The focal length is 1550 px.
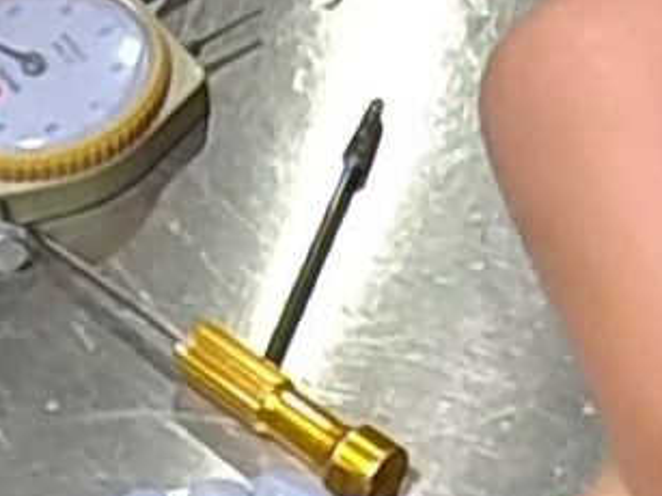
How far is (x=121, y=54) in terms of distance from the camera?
22.2cm

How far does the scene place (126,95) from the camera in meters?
0.22

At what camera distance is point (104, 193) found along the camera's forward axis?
21.9 centimetres

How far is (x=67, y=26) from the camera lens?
0.23 m

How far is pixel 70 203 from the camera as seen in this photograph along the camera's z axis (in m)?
0.22
